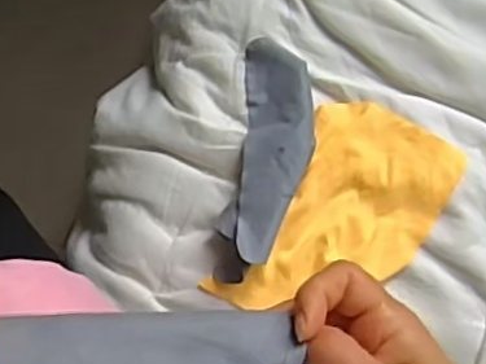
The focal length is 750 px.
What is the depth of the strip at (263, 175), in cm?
48.6
